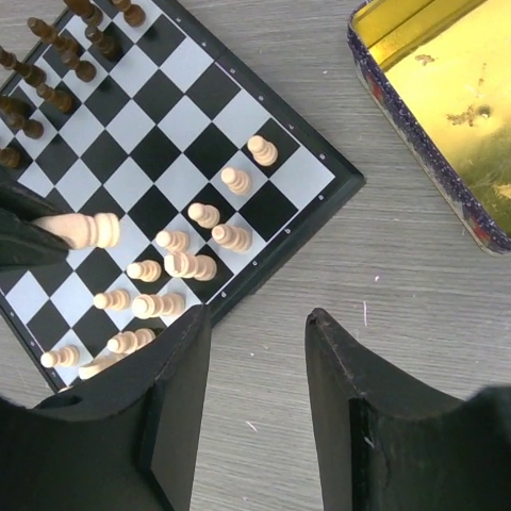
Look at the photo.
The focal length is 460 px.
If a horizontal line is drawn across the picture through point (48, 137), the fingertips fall below it.
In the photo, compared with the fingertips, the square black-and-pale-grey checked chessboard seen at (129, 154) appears higher.
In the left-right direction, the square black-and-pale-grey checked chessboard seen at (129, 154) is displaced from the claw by 9.9 cm left.
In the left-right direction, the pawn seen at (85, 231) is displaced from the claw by 7.5 cm left.
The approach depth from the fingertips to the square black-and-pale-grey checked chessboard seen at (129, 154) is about 20.7 cm.
